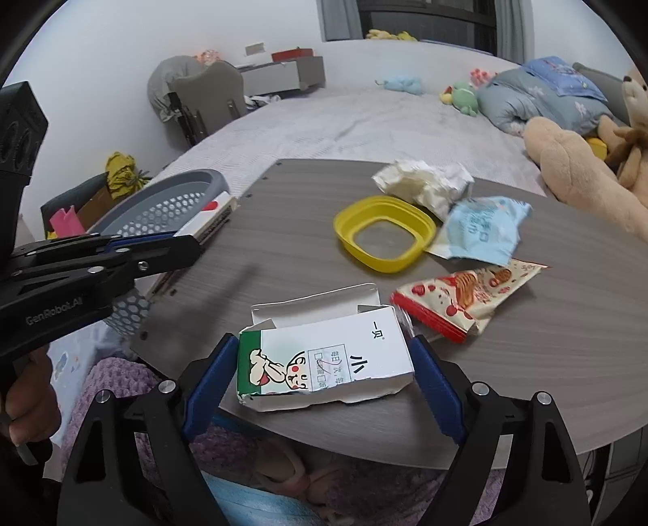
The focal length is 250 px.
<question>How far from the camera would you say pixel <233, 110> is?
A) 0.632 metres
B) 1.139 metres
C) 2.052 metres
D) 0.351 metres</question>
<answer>B</answer>
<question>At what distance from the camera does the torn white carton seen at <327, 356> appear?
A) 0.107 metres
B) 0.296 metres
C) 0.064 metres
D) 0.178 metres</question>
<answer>A</answer>
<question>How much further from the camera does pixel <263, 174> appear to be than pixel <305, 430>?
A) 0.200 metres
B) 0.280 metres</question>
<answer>A</answer>
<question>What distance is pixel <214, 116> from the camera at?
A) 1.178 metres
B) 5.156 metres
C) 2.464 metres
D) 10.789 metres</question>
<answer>A</answer>
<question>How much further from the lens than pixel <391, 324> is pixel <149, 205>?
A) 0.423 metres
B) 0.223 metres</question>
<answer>B</answer>
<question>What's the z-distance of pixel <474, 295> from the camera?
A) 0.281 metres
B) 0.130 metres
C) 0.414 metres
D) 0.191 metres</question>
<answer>B</answer>
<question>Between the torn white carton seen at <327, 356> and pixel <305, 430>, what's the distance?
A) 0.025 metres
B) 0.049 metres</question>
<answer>B</answer>
